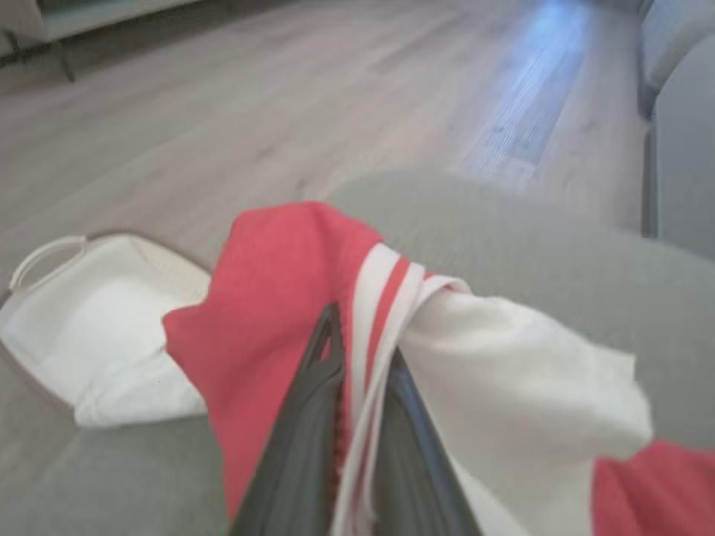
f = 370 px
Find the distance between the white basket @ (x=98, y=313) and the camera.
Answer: It's 21.0 inches away.
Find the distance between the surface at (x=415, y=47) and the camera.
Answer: It's 66.0 inches away.
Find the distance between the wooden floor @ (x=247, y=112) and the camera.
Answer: It's 46.0 inches away.
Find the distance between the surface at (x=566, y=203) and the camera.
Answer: It's 37.6 inches away.
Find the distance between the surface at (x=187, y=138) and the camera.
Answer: It's 41.4 inches away.
